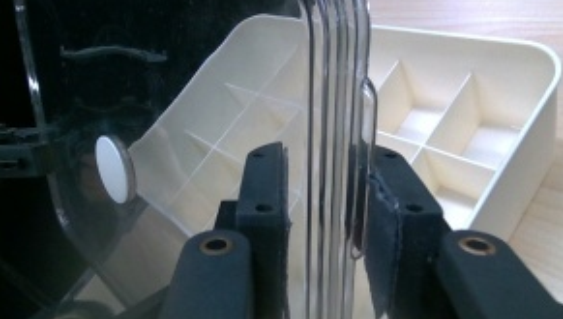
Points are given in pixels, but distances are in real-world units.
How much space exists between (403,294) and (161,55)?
162 mm

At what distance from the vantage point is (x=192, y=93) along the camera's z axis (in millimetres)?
192

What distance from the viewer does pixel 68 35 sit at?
25.5cm

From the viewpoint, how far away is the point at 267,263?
0.07 m

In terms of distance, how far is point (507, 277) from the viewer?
62mm

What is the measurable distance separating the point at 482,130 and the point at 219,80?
0.678 feet

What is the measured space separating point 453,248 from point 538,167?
20.5 cm

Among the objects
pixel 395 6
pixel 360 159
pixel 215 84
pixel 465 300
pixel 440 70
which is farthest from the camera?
pixel 395 6

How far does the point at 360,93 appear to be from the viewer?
83 mm

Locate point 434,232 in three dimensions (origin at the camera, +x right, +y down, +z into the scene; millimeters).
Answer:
(27, 13, 74)

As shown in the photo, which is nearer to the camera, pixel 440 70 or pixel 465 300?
pixel 465 300

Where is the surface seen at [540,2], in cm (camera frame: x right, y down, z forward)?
(21.1, -12.7, 33.5)

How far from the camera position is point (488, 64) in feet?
0.84

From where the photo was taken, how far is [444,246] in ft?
0.23

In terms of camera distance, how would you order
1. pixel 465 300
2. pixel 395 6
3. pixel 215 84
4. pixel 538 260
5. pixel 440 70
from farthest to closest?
pixel 395 6, pixel 440 70, pixel 538 260, pixel 215 84, pixel 465 300

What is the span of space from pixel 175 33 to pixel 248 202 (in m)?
0.13

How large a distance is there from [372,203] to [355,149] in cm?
1.2

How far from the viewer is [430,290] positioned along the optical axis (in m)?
0.08

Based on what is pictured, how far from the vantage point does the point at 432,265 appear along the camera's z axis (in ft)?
0.25

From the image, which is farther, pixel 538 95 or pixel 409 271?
pixel 538 95

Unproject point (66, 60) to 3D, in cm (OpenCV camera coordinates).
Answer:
(-13.8, -6.4, 26.9)

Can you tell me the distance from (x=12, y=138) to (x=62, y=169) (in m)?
0.05

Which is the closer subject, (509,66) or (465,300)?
(465,300)
